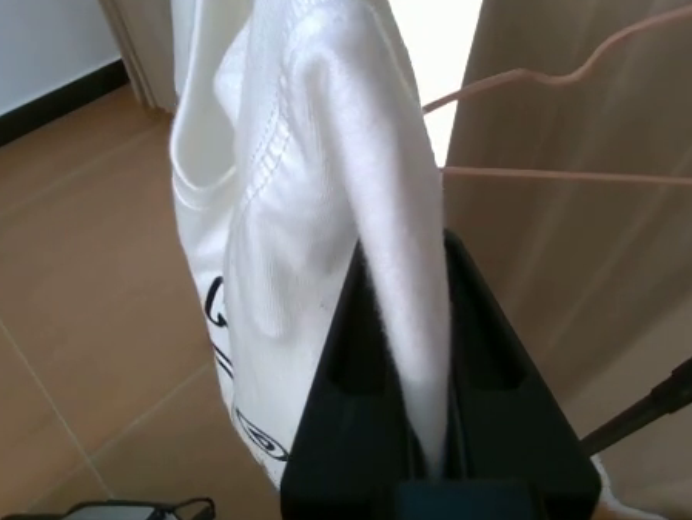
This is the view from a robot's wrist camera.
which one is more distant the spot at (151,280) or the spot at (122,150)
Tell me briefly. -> The spot at (122,150) is deeper.
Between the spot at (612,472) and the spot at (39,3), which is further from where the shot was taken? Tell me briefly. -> I think the spot at (39,3).
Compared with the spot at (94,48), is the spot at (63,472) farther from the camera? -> no
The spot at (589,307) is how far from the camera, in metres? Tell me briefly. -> The depth is 0.84m.
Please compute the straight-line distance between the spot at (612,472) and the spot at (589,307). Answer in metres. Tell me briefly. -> My estimate is 0.45m.
